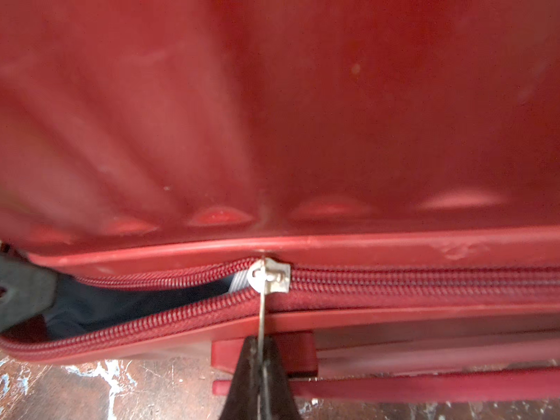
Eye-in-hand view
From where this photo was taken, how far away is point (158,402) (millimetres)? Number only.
169
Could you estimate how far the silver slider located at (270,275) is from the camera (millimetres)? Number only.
78
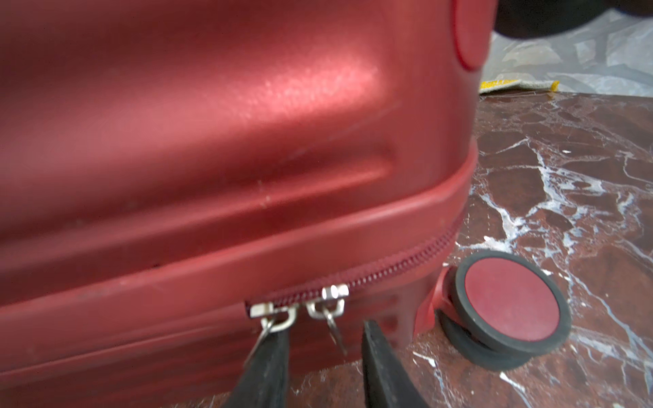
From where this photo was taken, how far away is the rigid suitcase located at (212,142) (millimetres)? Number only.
54
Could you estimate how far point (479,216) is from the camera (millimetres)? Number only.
238
